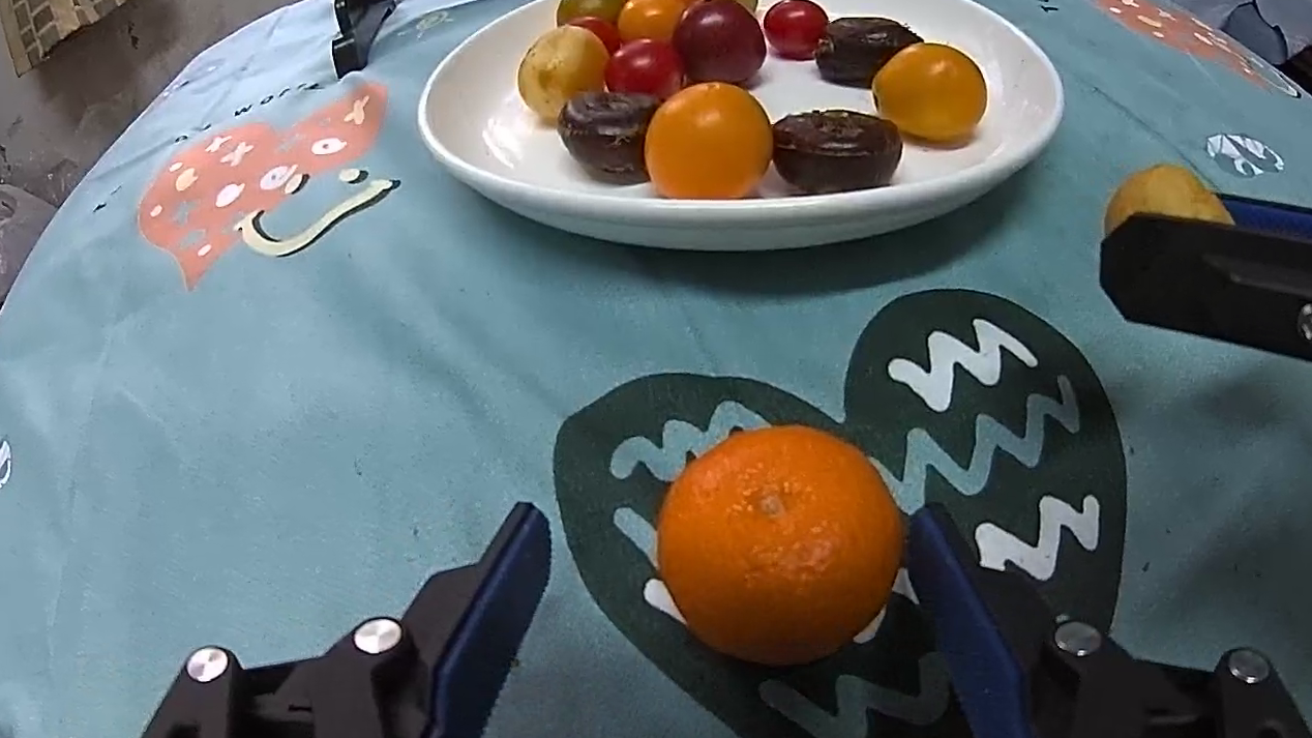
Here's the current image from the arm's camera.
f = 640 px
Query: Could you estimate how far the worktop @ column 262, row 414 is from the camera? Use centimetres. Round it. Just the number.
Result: 16
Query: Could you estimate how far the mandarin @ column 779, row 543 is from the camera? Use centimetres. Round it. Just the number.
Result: 10
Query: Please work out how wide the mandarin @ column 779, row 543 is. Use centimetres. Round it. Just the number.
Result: 4
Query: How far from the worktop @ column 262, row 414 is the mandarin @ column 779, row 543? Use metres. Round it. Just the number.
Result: 0.16
